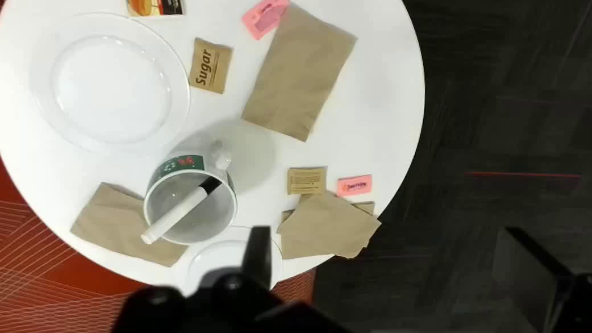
Query: In this image, is the sugar packet seen at (210, 67) narrower than 0.86 in? Reply YES or NO.
Result: NO
Query: Order the pink sweetener packet seen at (266, 13) and the round white table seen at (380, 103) by distance to the camera: which is closest?
Result: It looks like the pink sweetener packet is nearer.
Query: Order the white plate and the brown paper napkin by distance to the camera: which is closest?
Result: The white plate.
Query: What's the distance from my viewpoint to the small brown packet seen at (306, 180)? Round it.
Result: 27 in, roughly.
